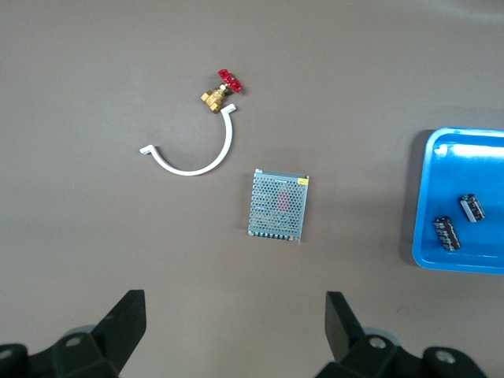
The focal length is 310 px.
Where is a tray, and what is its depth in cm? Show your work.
Position in the image: (465, 157)
Endpoints: (457, 270), (465, 129)
Size in the image = sqrt((465 - 457)**2 + (270 - 129)**2) = 141 px
Actual size ~ 26.1 cm
Depth = focal length * actual size / size in the image = 310 * 26.1 / 141 = 57.4 cm
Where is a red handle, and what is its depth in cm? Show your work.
Position in the image: (230, 80)
Endpoints: (220, 70), (240, 91)
Size in the image = sqrt((240 - 220)**2 + (91 - 70)**2) = 29 px
Actual size ~ 5.1 cm
Depth = focal length * actual size / size in the image = 310 * 5.1 / 29 = 54.5 cm
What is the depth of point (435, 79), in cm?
56.0
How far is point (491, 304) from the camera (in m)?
0.604
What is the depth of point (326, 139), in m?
0.582
